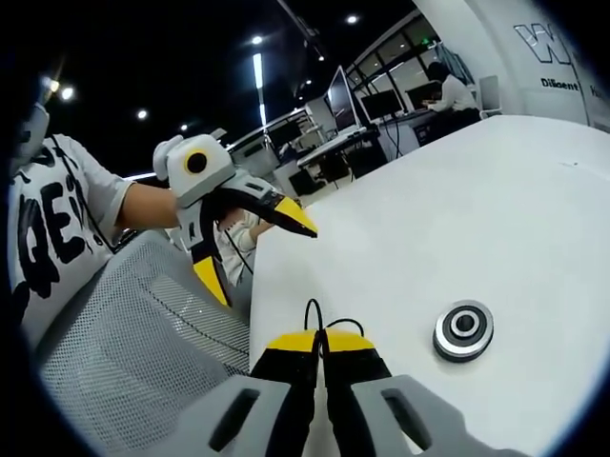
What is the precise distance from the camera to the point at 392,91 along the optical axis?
80.82 inches

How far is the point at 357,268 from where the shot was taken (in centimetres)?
22.4

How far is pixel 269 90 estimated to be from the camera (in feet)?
10.933

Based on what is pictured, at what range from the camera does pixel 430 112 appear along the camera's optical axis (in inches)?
58.74

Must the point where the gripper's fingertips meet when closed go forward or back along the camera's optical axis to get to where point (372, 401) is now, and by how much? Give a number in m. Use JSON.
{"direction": "back", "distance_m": 0.082}

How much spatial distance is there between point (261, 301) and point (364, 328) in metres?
0.157

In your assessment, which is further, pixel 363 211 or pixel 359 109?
pixel 359 109

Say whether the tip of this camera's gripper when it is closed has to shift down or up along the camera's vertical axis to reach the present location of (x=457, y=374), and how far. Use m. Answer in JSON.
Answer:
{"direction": "down", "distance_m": 0.027}

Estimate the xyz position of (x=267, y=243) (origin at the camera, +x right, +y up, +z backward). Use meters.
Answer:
(-0.106, -0.020, -0.440)

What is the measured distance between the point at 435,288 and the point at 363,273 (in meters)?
0.083

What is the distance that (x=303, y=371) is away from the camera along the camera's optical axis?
6.3 centimetres

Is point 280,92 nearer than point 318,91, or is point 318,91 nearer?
point 280,92

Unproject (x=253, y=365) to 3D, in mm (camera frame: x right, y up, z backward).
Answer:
(-63, -133, -166)

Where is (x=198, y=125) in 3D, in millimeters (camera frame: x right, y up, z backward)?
(-2354, 2210, -3154)

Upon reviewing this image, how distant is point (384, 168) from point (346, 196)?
0.535 ft

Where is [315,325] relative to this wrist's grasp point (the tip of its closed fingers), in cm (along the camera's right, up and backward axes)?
(-0.3, -2.6, -5.5)

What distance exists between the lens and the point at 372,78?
3299 millimetres

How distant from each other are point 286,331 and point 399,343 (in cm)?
11.5

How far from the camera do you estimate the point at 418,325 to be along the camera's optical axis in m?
0.128

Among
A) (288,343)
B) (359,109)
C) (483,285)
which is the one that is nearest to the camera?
(288,343)

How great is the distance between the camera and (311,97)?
13.399ft

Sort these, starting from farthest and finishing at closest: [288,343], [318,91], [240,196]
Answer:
[318,91] > [240,196] > [288,343]

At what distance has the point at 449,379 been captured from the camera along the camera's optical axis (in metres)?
0.079

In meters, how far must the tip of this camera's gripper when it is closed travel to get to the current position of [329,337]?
0.034

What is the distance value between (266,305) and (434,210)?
0.257 meters

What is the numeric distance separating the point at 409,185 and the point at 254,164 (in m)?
4.738

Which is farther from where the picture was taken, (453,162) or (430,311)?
(453,162)
